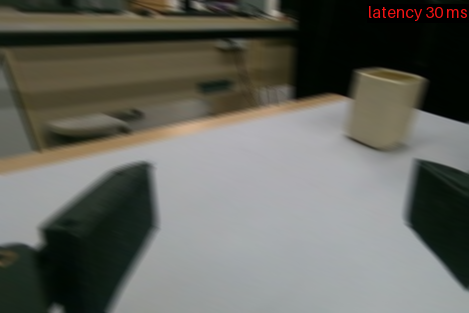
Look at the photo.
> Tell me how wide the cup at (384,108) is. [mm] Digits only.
94
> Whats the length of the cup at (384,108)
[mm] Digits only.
132
